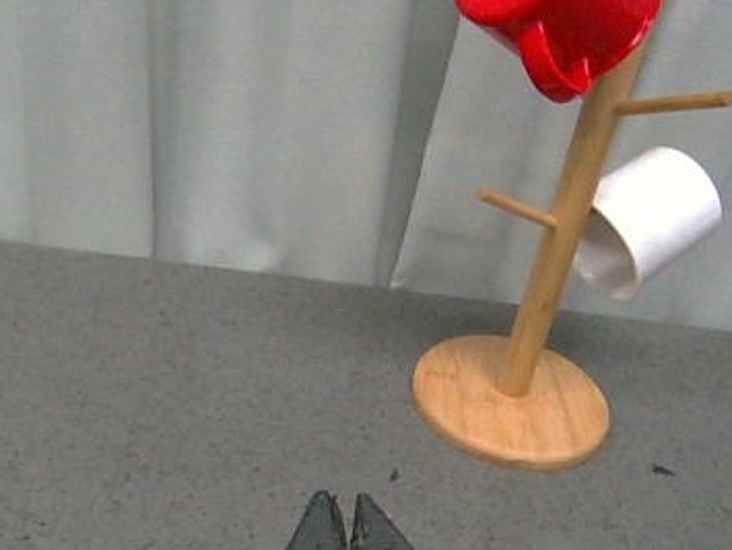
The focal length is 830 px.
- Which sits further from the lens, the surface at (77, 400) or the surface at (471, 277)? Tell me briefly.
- That's the surface at (471, 277).
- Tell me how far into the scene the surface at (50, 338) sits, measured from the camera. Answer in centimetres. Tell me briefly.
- About 55.4cm from the camera.
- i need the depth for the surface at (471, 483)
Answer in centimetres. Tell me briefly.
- 49.5cm.
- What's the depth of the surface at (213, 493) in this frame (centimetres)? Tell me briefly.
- Estimated at 45.1cm.
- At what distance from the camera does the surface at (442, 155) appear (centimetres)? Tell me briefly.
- I'd say 61.2cm.
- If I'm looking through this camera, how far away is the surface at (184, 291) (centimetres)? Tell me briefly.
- Somewhere near 63.4cm.
